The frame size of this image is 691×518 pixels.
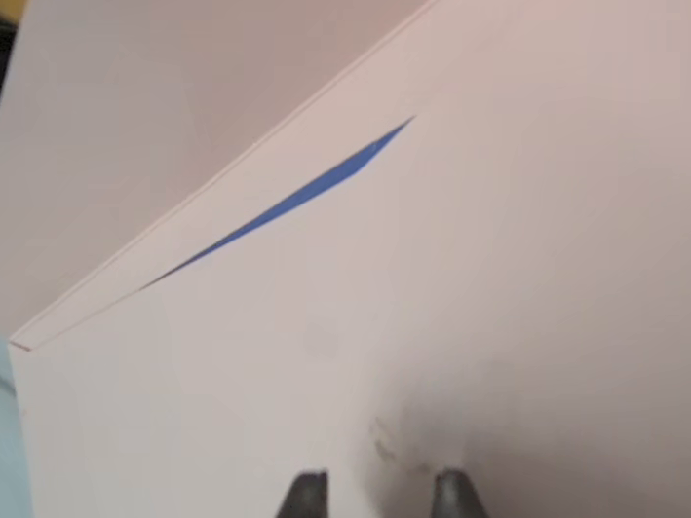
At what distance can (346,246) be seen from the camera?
11.3cm

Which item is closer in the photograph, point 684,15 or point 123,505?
point 684,15

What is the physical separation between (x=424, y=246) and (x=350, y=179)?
0.059 ft

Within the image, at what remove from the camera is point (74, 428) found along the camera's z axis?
15.4cm

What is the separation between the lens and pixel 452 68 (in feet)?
0.328

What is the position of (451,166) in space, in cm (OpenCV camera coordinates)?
(1.7, -1.4, 10.2)

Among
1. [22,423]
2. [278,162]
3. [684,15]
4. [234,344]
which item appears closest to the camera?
[684,15]

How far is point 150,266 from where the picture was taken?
12.0 cm

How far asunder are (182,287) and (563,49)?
0.279 feet

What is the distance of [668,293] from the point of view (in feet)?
0.278

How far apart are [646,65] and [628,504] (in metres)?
0.054

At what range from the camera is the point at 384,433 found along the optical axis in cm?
10.8

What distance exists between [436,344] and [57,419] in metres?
0.098

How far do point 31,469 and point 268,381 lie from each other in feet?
0.246

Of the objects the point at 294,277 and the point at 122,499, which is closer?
the point at 294,277

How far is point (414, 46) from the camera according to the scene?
9.3 cm

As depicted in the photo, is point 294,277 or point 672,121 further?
point 294,277

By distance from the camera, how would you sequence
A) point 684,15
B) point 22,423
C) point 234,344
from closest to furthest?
point 684,15, point 234,344, point 22,423

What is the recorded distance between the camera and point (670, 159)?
84 mm

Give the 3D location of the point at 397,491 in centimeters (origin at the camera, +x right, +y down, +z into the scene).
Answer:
(0.8, 3.2, 10.6)

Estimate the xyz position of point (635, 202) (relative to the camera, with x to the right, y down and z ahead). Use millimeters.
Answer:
(40, -8, 87)

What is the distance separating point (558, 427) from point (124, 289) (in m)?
0.079

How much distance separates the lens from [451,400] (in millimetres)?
101
